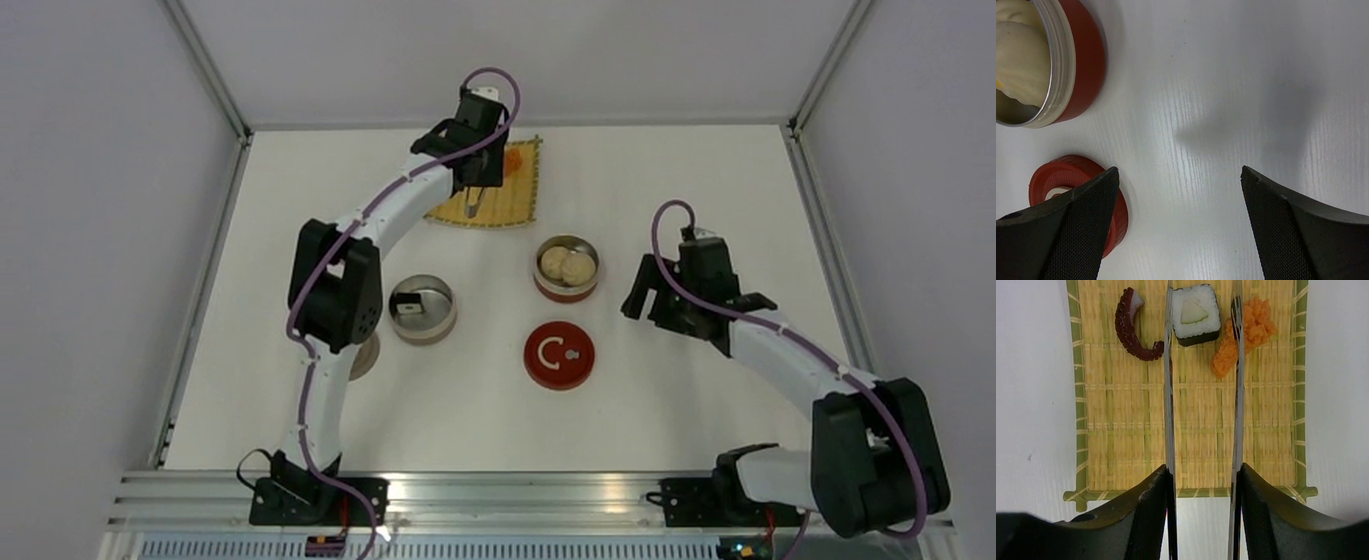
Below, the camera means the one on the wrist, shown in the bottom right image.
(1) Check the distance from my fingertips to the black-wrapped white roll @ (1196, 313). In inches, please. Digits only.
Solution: 5.4
